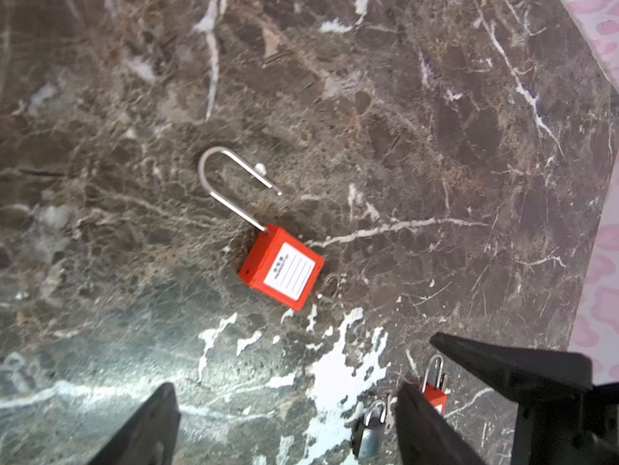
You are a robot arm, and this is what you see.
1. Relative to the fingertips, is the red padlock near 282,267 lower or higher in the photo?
In the photo, the red padlock near 282,267 appears higher than the fingertips.
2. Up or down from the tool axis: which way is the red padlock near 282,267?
The gripper should go down.
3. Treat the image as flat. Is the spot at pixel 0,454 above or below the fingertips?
The spot at pixel 0,454 appears below the fingertips in the image.
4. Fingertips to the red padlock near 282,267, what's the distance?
107 millimetres in a straight line.
